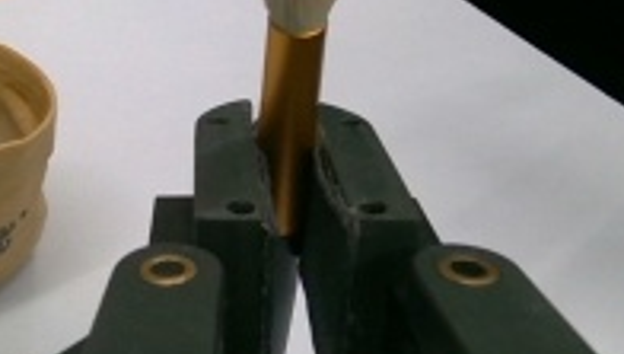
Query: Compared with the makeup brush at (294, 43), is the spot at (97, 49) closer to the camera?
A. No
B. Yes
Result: A.
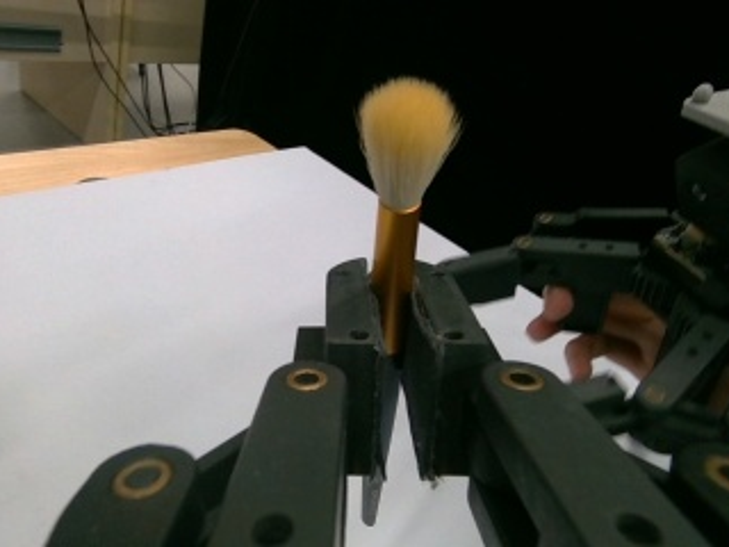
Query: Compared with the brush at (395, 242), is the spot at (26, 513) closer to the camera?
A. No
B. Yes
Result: A.
